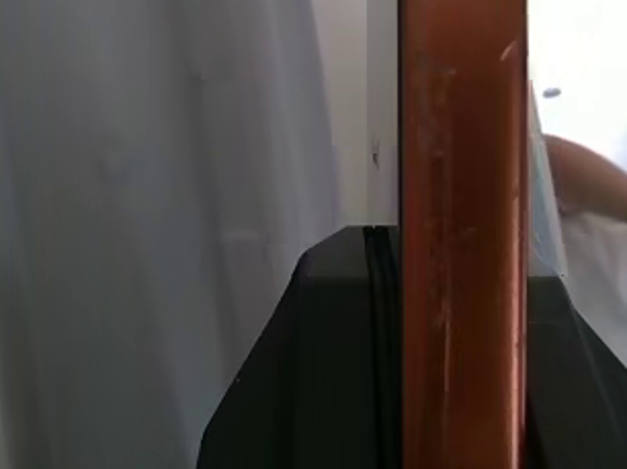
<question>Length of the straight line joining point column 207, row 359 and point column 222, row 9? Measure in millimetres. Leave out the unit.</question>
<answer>78</answer>
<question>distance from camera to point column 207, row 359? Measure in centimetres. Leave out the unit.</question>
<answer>15.7</answer>
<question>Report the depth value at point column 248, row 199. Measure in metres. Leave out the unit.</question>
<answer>0.182</answer>
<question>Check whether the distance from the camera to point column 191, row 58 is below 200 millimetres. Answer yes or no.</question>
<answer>Yes.</answer>
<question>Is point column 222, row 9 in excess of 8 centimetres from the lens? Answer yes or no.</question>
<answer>Yes.</answer>
